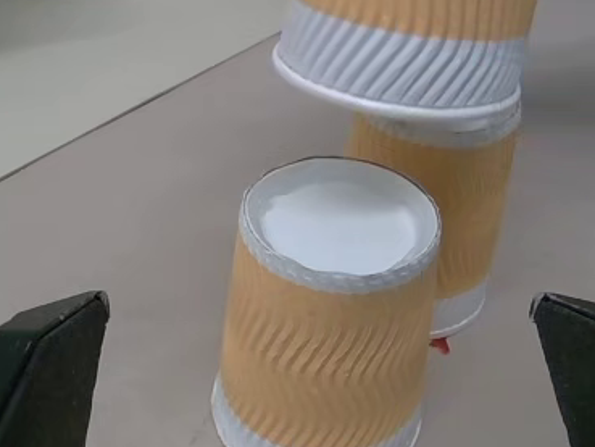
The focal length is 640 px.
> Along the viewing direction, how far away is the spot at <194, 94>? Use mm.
That's 390 mm.
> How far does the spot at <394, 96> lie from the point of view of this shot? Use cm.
Its depth is about 16 cm.
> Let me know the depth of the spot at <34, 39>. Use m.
It's roughly 0.44 m from the lens.
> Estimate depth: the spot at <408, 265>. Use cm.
About 16 cm from the camera.
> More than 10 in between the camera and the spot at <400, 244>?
no
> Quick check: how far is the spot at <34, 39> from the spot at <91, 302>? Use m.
0.40 m
